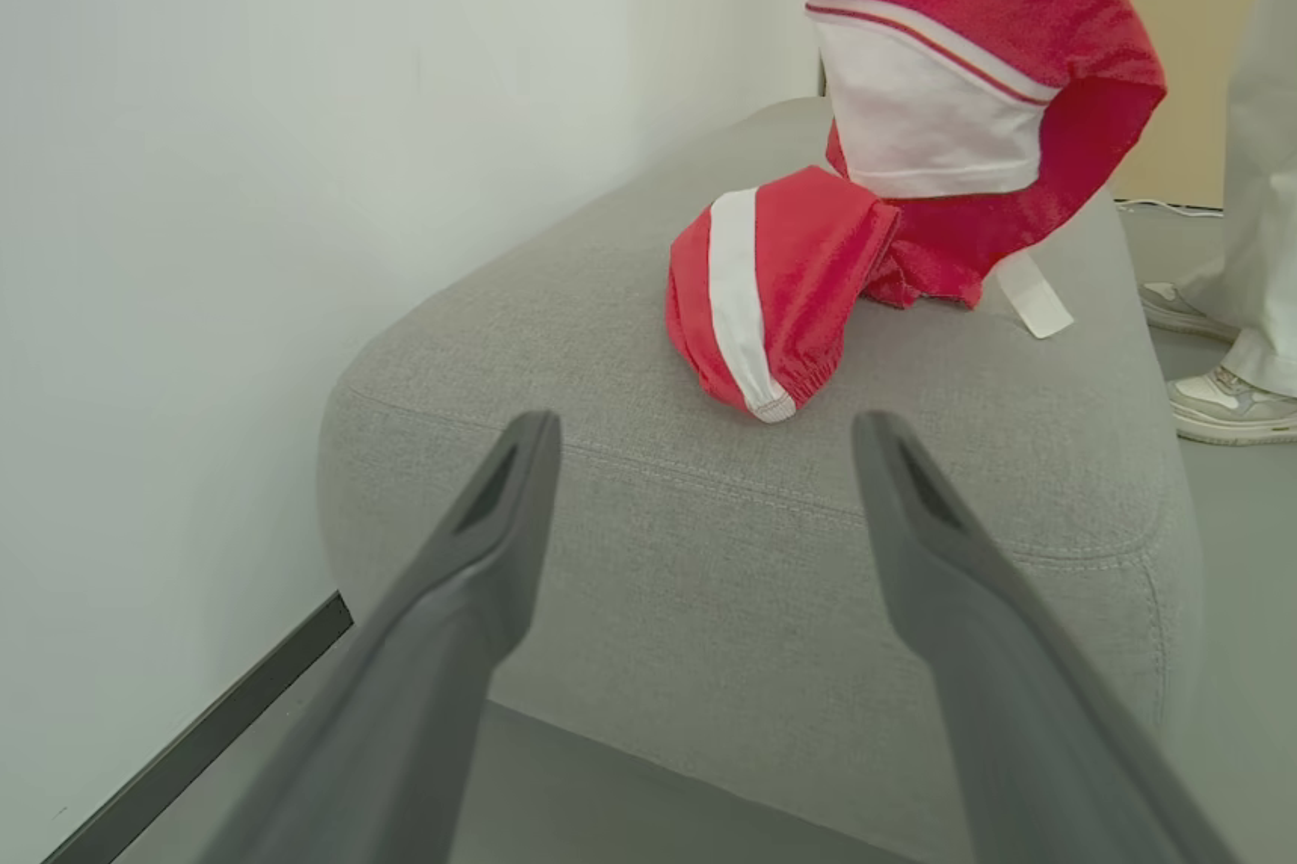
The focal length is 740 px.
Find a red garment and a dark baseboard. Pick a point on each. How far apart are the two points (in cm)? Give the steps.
Red garment: pixel (995, 74), depth ≈ 36.4 cm
Dark baseboard: pixel (142, 799), depth ≈ 50.7 cm
Difference in the image plane ≈ 72.5 cm
Depth difference = 50.7 − 36.4 = 14.3 cm
Distance = √(difference in the image plane² + depth difference²) = √(72.5² + 14.3²) = 73.9 cm
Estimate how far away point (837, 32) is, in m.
0.394
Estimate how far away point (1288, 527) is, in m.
0.790
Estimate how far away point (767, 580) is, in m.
0.364
